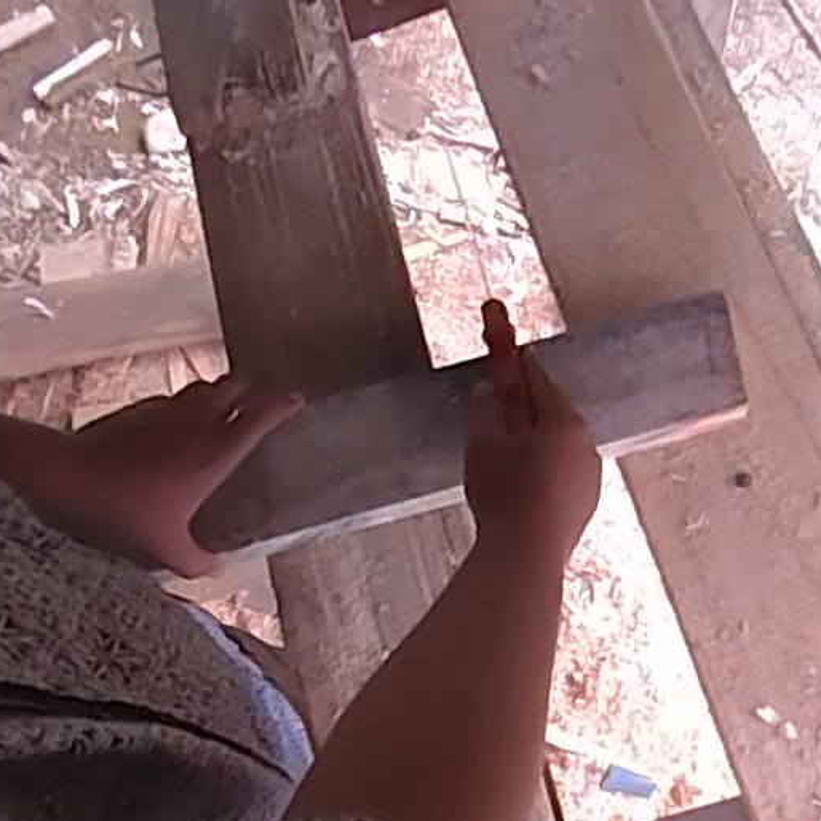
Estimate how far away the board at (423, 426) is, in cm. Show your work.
Opposite edges: (201, 507), (740, 359)
Actual span ≈ 41.3 cm
Span in the image = √((740 − 201)² + (507 − 359)²) = 559 px
Focal length ≈ 910 px
Depth = focal length × actual span / span in the image = 910 × 41.3 / 559 = 67.2 cm
